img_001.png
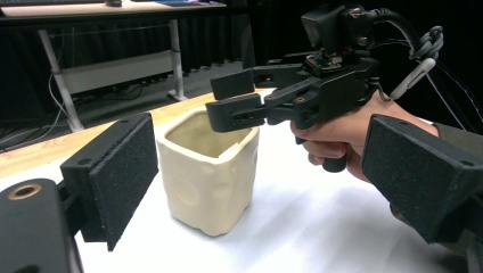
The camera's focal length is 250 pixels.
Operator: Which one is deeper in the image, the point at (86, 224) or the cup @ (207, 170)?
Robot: cup @ (207, 170)
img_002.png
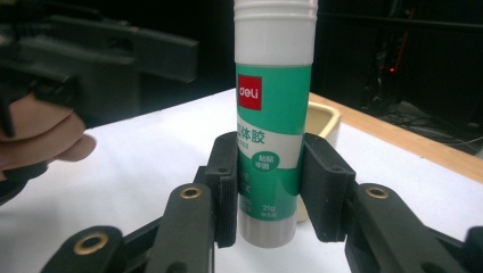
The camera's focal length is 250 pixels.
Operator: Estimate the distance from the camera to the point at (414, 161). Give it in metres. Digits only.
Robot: 0.355
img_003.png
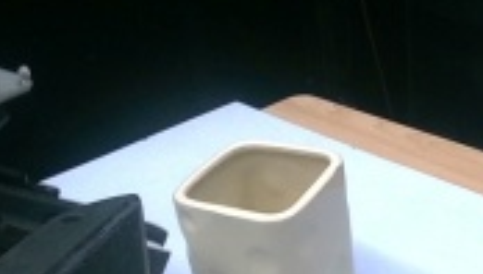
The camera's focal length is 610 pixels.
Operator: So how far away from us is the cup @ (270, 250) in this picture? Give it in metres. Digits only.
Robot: 0.318
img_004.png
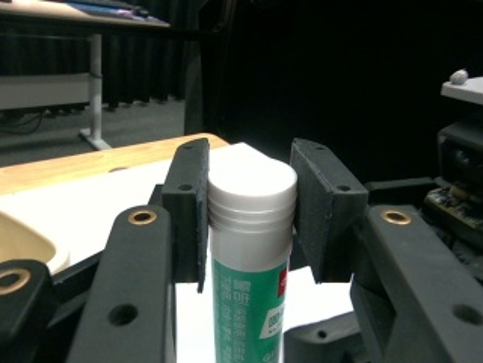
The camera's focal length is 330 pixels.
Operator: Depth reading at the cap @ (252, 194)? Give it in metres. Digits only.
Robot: 0.085
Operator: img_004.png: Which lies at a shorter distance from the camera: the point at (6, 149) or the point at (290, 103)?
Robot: point at (290, 103)
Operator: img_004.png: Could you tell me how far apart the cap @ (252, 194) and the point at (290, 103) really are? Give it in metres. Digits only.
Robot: 1.133
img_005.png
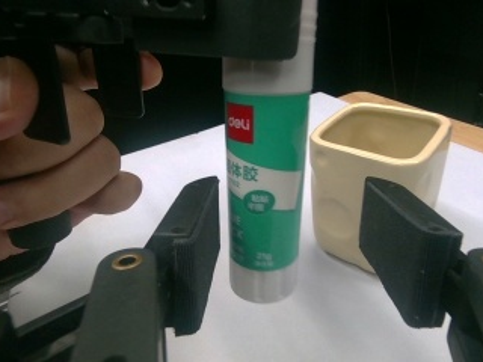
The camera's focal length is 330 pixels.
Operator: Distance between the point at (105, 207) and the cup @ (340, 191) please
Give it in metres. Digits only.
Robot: 0.151
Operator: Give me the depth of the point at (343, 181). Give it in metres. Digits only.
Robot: 0.220
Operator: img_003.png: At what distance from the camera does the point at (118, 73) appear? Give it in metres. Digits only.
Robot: 1.469
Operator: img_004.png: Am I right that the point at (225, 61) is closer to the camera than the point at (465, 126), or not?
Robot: No.
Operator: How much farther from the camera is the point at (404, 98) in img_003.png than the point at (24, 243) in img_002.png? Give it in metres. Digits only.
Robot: 1.403
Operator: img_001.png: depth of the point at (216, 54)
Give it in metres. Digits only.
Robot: 2.637
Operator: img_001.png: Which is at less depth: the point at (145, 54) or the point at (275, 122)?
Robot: point at (275, 122)
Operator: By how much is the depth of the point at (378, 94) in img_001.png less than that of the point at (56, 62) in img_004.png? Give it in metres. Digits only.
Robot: 1.708
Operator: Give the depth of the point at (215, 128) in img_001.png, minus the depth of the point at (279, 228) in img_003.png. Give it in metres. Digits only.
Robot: -0.122
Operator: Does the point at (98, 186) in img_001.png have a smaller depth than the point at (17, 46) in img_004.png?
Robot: Yes.
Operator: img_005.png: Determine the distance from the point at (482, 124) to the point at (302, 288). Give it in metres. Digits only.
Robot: 1.767
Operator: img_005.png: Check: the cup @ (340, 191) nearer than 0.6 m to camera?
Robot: Yes.
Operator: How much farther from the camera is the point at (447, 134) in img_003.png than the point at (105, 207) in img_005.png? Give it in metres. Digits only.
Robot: 1.579
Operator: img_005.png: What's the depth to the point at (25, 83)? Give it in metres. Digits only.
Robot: 0.073
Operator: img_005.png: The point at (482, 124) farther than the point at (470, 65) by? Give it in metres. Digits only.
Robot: 0.230
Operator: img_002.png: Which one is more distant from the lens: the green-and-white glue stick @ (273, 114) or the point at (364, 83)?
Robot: point at (364, 83)
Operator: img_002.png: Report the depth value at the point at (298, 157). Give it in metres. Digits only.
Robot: 0.089
